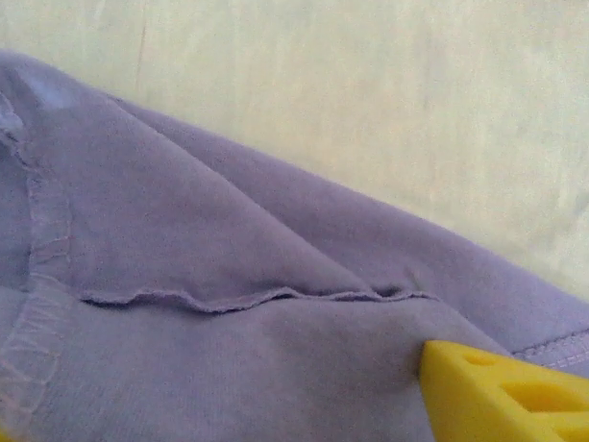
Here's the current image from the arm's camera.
Give me the depth of the spot at pixel (3, 5). Answer: About 3.1 inches
What is the depth value of the spot at pixel (308, 335)? Answer: About 3.5 inches
Determine whether the spot at pixel (465, 59) is positioned at a distance of less than 2 inches from the camera. Yes or no? Answer: No
The spot at pixel (98, 25) to the spot at pixel (465, 59), how far? Answer: About 3.8 inches
Distance between the spot at pixel (420, 356) and the spot at pixel (364, 106) please Answer: About 2.6 inches
How far is the spot at pixel (420, 356) from me, looking through this camera? Answer: About 3.7 inches
Give me the range from the camera to the spot at pixel (364, 106). Answer: About 4.0 inches
